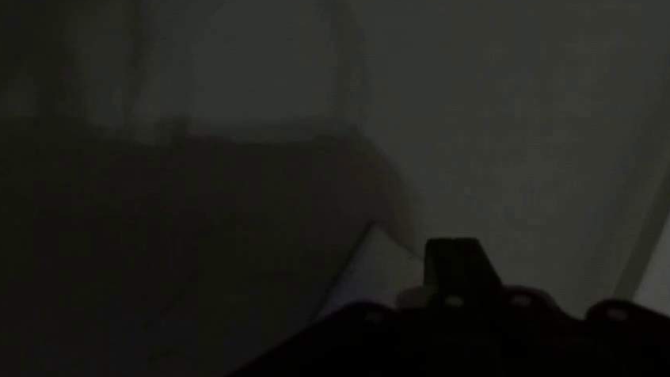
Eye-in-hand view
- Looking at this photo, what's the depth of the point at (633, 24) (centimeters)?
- 34.0 cm.
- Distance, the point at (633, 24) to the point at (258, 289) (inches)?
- 10.5 in.
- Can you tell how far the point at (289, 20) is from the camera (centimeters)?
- 24.7 cm.
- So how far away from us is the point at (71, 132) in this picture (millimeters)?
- 207 mm.
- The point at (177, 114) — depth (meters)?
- 0.223 m.
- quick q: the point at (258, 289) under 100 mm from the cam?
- No.
